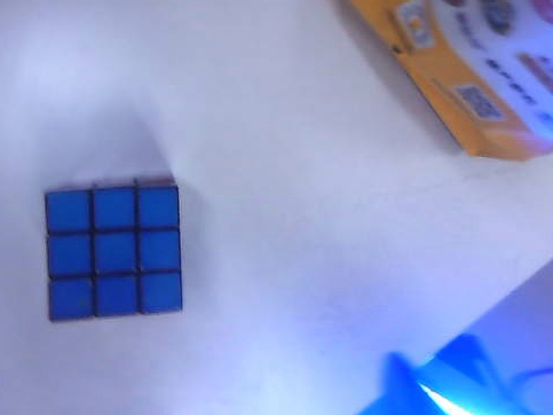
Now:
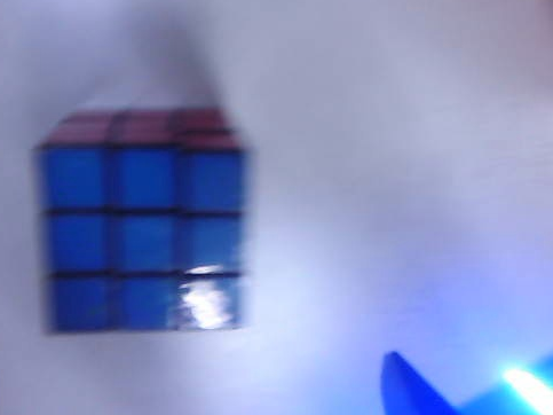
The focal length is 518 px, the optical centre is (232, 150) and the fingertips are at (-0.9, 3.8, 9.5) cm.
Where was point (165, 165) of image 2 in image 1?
[129, 199]
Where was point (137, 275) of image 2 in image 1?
[108, 275]
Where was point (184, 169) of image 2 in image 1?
[142, 200]
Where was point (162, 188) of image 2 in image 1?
[127, 213]
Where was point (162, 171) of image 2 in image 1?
[127, 202]
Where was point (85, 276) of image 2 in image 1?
[74, 278]
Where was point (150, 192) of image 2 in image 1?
[119, 216]
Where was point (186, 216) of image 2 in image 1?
[142, 231]
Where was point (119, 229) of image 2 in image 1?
[99, 243]
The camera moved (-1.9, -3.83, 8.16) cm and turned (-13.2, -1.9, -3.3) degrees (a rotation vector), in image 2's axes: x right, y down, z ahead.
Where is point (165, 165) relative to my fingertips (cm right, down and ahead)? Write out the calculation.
Same point in image 1: (129, 199)
Lens distortion: small
Corrected for the turn = (129, 199) rotated by (13.2, 1.9, 3.3) degrees = (147, 74)
Disparity in y = 74 - 165 = -91 px
Pixels from centre = 74 - 150 = -76 px
Depth = (focal length × move down - pixels from centre × move ahead) / disparity = (518 × (-3.83) - (-76) × 8.16) / (-91) = (-1983.94 - (-620.16)) / (-91) = -1363.78 / (-91) = 15.0 cm
Right of the camera = (x - centre x) × depth / focal length = (165 - 232) × 15.0 / 518 = -1.9 cm
Down from the camera = (y - centre y) × depth / focal length = (165 - 150) × 15.0 / 518 = 0.4 cm
Offset = (right, down, depth) - fingertips = (-1.9, 0.4, 15.0) - (-0.9, 3.8, 9.5) = (-1.0, -3.4, 5.5) cm
Is that point where the fingertips would close? no
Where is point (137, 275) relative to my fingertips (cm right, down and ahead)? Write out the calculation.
Same point in image 1: (108, 275)
Lens distortion: small
Corrected for the turn = (108, 275) rotated by (13.2, 1.9, 3.3) degrees = (126, 146)
Disparity in y = 146 - 275 = -129 px
Pixels from centre = 146 - 150 = -4 px
Depth = (focal length × move down - pixels from centre × move ahead) / disparity = (518 × (-3.83) - (-4) × 8.16) / (-129) = (-1983.94 - (-32.64)) / (-129) = -1951.3 / (-129) = 15.1 cm
Right of the camera = (x - centre x) × depth / focal length = (137 - 232) × 15.1 / 518 = -2.8 cm
Down from the camera = (y - centre y) × depth / focal length = (275 - 150) × 15.1 / 518 = 3.6 cm
Offset = (right, down, depth) - fingertips = (-2.8, 3.6, 15.1) - (-0.9, 3.8, 9.5) = (-1.9, -0.2, 5.6) cm
Is that point where the fingertips would close? no
